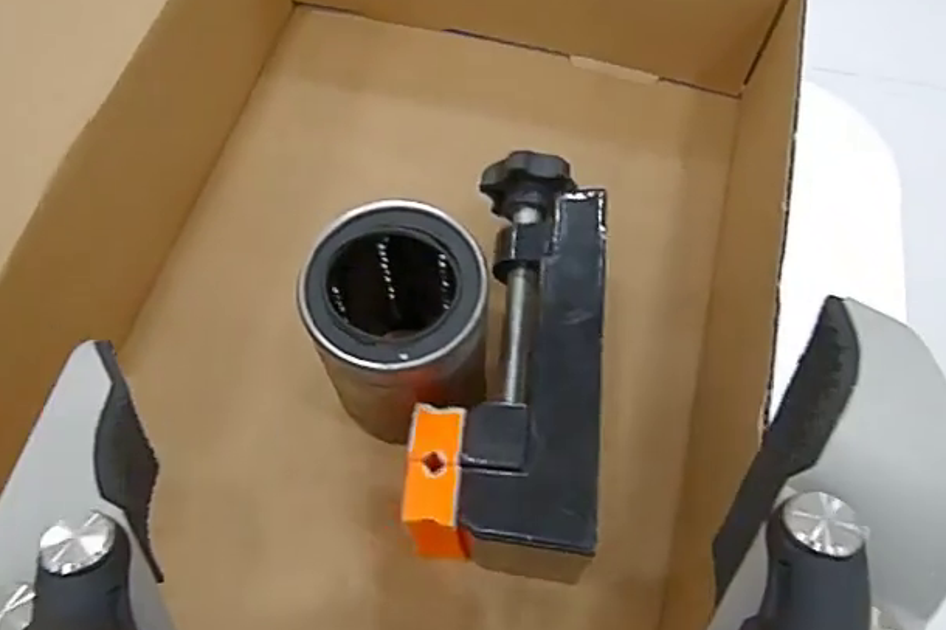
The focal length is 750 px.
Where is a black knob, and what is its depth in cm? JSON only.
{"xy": [521, 176], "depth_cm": 24.4}
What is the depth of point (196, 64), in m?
0.279
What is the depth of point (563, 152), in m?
0.300
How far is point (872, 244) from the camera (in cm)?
29.6
